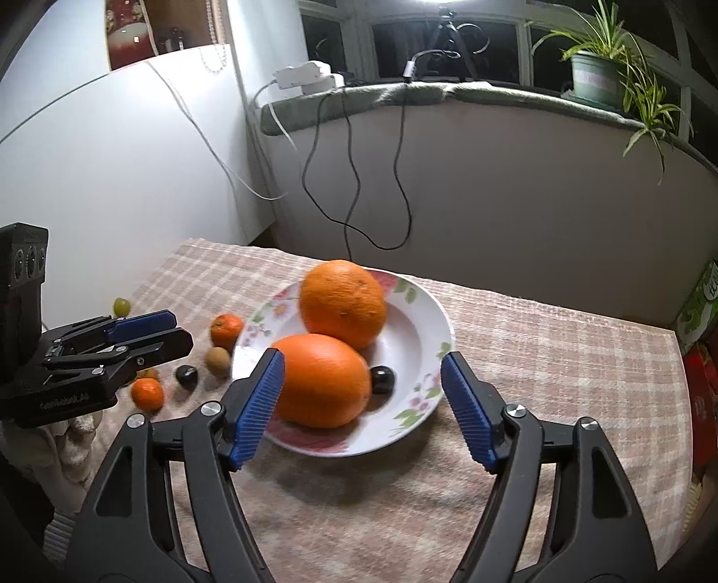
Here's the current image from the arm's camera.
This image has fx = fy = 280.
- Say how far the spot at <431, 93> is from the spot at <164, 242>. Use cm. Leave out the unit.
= 57.0
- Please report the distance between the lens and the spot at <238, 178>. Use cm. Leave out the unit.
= 58.9
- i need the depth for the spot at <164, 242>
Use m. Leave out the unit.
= 0.445
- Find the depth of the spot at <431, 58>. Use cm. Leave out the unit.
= 41.2
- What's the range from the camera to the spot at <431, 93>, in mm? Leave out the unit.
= 378
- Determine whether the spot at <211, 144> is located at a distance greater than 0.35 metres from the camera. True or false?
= true
